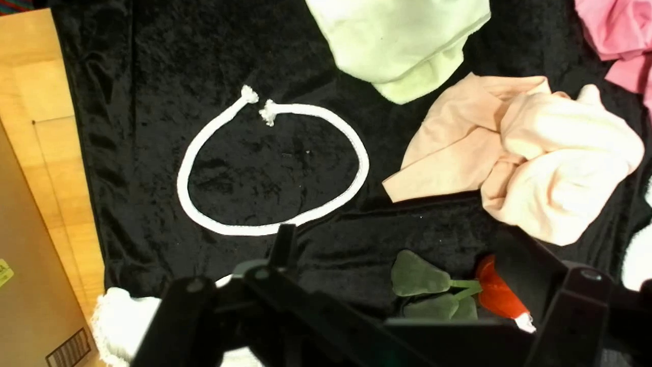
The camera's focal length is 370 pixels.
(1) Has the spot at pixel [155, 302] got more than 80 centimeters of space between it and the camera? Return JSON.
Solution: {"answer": false}
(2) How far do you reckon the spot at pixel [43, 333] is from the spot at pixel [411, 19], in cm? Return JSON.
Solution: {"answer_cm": 61.0}
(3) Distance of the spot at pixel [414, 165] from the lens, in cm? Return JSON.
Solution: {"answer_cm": 51.7}
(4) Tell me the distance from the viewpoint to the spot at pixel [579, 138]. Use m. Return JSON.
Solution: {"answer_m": 0.436}
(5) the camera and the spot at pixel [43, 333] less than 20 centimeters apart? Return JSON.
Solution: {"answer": false}
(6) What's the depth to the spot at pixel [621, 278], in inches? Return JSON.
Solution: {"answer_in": 21.3}
